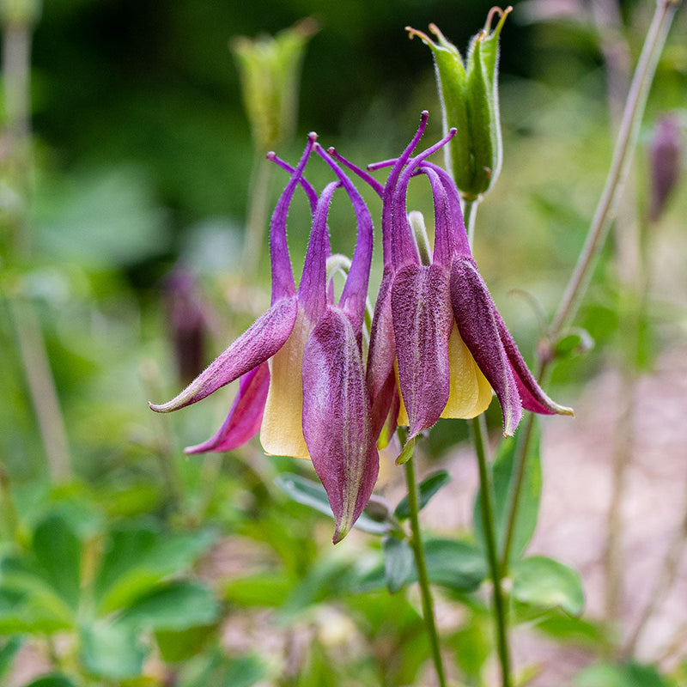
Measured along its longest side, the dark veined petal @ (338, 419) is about 1 in.
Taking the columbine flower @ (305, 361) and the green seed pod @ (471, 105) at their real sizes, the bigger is the columbine flower.
